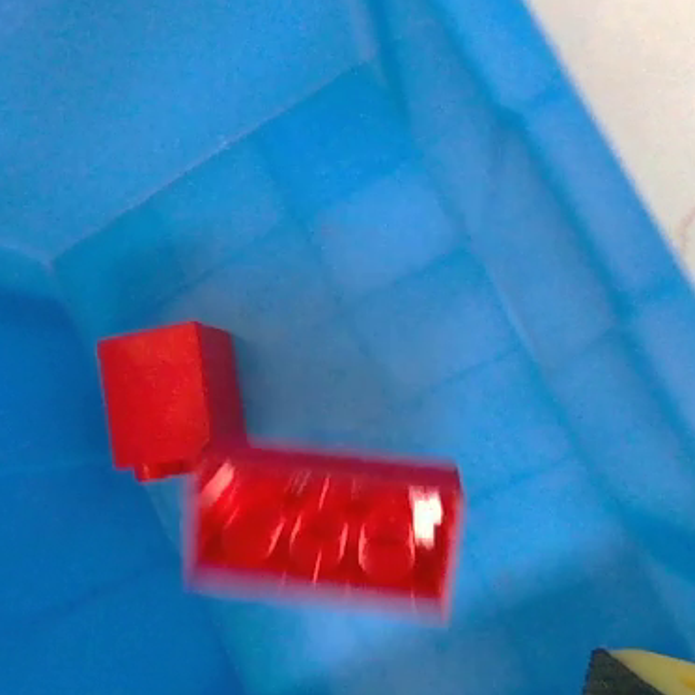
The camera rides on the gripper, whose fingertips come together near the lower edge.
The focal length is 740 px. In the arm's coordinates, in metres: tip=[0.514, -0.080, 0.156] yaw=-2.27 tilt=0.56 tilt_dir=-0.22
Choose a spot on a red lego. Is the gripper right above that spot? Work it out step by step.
Red lego: at (172, 395)
Spot straight below the gripper: (355, 578)
Error right in the image ≈ -0.057 m
Error up in the image ≈ 0.043 m
Image right, in the arm's axes = (cos(yaw), sin(yaw)) = (cos(-2.27), sin(-2.27)) = (-0.644, -0.765)
Image up, in the arm's axes = (-sin(yaw), cos(yaw)) = (0.765, -0.644)
Move = error right × image right + error up × image up = -0.057 × (-0.644, -0.765) + 0.043 × (0.765, -0.644) = (0.070, 0.016) m
Goal = tip + move = (0.514, -0.080) + (0.070, 0.016) = (0.584, -0.064) m
Distance to move = √(0.070² + 0.016²) = 0.072 m
Lined up (within 0.02 m)? 0.072 ≥ 0.02, so no
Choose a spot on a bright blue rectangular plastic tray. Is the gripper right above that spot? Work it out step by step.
Bright blue rectangular plastic tray: at (346, 167)
Spot straight below the gripper: (355, 578)
Error right in the image ≈ -0.012 m
Error up in the image ≈ 0.113 m
Image right, in the arm's axes = (cos(yaw), sin(yaw)) = (cos(-2.27), sin(-2.27)) = (-0.644, -0.765)
Image up, in the arm's axes = (-sin(yaw), cos(yaw)) = (0.765, -0.644)
Move = error right × image right + error up × image up = -0.012 × (-0.644, -0.765) + 0.113 × (0.765, -0.644) = (0.094, -0.064) m
Goal = tip + move = (0.514, -0.080) + (0.094, -0.064) = (0.608, -0.144) m
Distance to move = √(0.094² + (-0.064)²) = 0.114 m
Lined up (within 0.02 m)? 0.114 ≥ 0.02, so no
